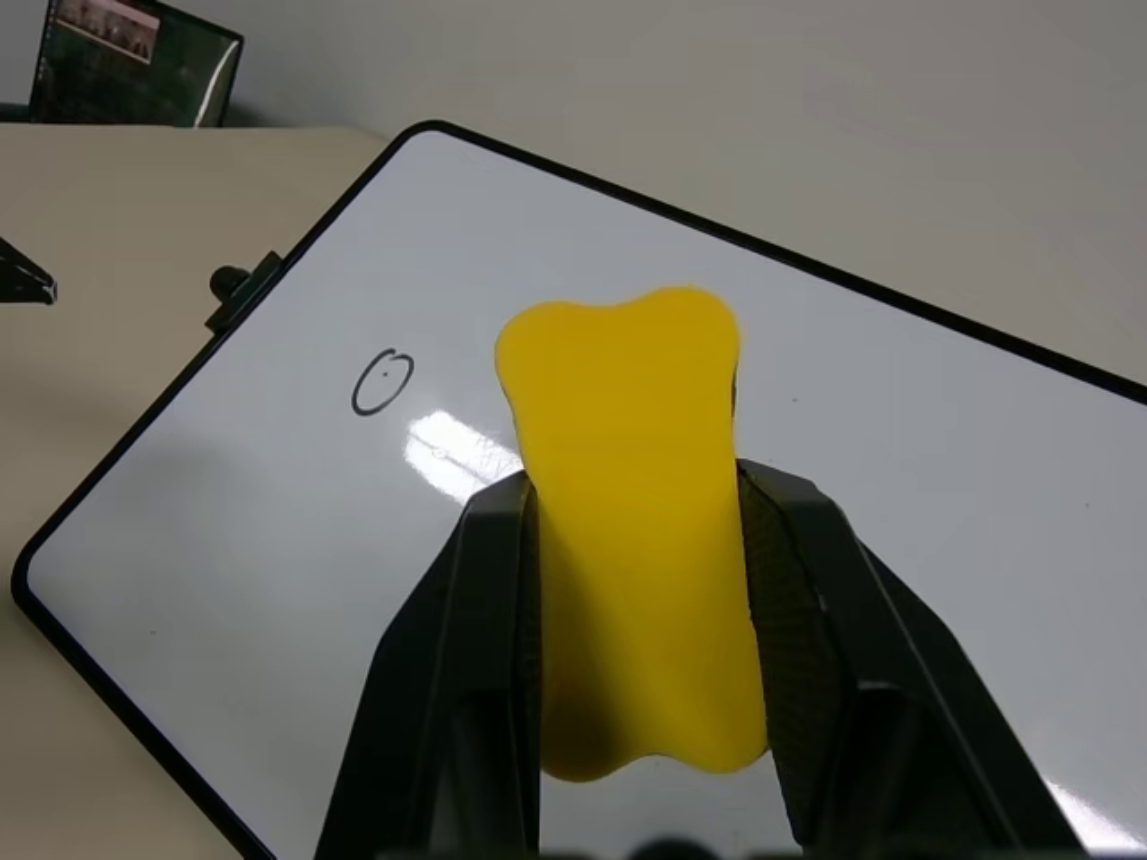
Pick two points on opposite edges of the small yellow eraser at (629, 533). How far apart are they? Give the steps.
True size ≈ 6.2 cm
Edges: (614, 305), (645, 756)
Apparent size = √((645 - 614)² + (756 - 305)²) = 452 px
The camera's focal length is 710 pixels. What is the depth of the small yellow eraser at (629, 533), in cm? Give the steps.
Distance = focal length × true size / apparent size = 710 × 6.2 / 452 = 9.7 cm
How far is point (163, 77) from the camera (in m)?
0.764
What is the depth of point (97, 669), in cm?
18.4
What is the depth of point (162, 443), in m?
0.212
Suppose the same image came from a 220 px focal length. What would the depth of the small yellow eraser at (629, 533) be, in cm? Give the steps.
Distance = focal length × true size / apparent size = 220 × 6.2 / 452 = 3.0 cm
